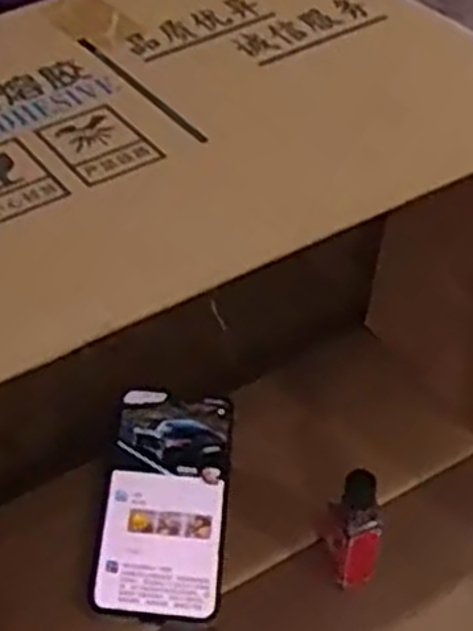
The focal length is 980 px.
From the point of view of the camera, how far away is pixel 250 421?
63.1 cm

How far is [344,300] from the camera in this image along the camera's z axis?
702 mm

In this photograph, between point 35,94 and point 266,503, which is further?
point 266,503

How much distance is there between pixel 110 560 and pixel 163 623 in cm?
4.8

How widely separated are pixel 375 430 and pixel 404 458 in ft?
0.088

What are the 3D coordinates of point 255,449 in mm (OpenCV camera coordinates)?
(12, 85, 618)

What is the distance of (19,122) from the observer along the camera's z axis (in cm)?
50.2

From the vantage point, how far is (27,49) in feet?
2.023

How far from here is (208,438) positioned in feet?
2.032

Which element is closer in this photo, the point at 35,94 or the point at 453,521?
the point at 35,94

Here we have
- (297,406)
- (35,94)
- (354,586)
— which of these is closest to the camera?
(35,94)

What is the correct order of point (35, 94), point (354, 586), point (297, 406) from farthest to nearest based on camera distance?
1. point (297, 406)
2. point (354, 586)
3. point (35, 94)

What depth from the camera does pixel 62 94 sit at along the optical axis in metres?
0.524

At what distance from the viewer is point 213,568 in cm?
56.0

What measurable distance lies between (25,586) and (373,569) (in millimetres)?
205

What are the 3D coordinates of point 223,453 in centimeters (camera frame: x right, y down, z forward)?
(-0.8, 8.7, 61.2)

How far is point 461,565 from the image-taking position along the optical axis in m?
0.589

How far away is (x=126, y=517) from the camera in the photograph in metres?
0.579

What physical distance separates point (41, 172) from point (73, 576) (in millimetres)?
237

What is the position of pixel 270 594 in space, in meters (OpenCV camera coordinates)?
(0.020, 0.165, 0.571)

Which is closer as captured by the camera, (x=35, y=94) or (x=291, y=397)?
(x=35, y=94)

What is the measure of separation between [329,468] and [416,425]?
0.073m

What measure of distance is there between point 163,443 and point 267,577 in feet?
0.350
